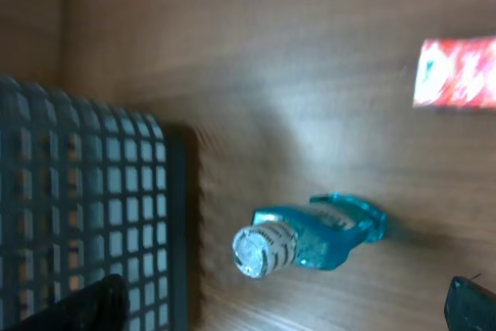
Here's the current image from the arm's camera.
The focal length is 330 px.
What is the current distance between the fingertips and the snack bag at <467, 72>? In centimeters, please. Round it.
25
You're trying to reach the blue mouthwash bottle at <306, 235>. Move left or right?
right
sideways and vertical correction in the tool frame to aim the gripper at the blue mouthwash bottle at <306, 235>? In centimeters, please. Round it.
right 1 and down 6
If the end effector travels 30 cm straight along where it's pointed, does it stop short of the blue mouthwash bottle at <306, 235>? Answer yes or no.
no
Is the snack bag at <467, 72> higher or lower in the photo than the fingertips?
higher
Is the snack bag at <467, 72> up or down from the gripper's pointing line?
up
